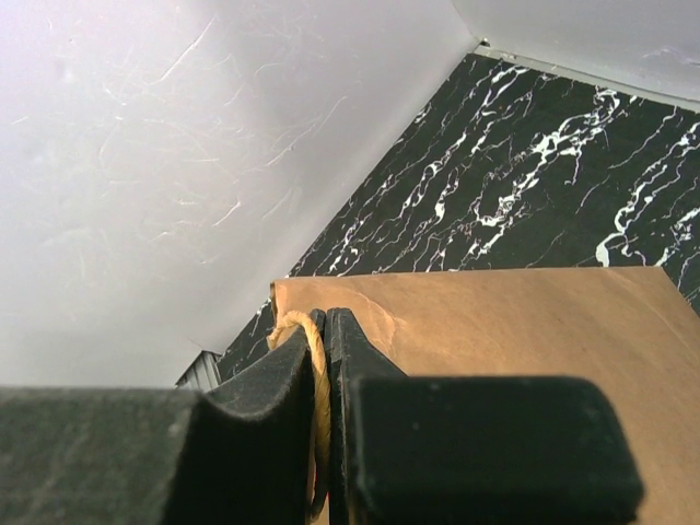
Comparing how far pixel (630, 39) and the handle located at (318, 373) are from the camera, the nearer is the handle located at (318, 373).
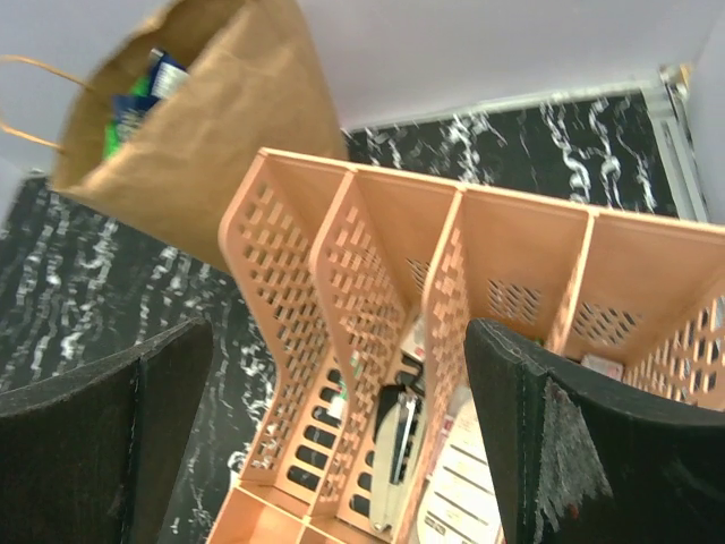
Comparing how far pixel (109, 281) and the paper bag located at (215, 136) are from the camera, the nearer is the paper bag located at (215, 136).
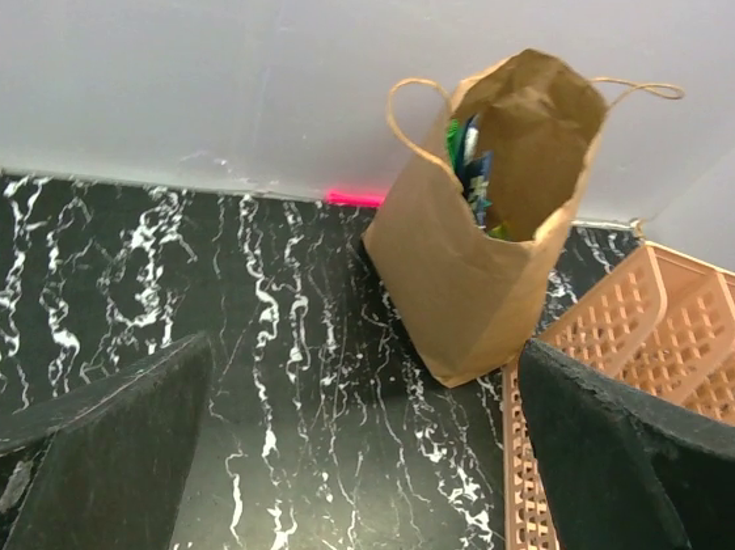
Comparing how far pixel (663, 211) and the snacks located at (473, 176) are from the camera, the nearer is the snacks located at (473, 176).
